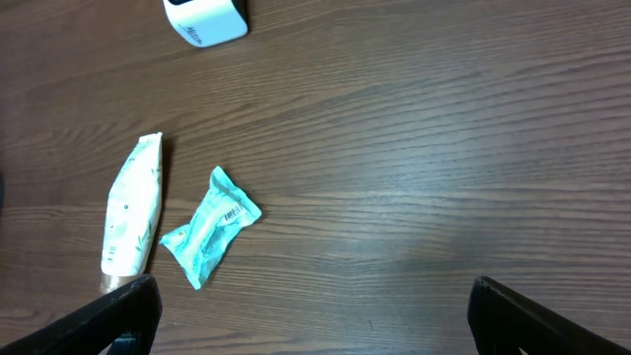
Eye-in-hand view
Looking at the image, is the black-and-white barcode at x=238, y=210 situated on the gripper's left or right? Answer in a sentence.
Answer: In this image, the black-and-white barcode at x=238, y=210 sits on the gripper's left.
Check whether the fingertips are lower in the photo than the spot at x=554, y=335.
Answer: No.
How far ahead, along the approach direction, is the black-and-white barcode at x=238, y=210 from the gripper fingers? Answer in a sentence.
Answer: The approach depth from the fingertips to the black-and-white barcode at x=238, y=210 is about 0.249 meters.
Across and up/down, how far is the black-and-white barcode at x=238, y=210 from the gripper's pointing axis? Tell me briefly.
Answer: The gripper should go 0.088 meters left and 0.120 meters down.
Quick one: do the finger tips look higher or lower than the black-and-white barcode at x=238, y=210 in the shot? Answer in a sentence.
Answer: The finger tips are lower in the shot.
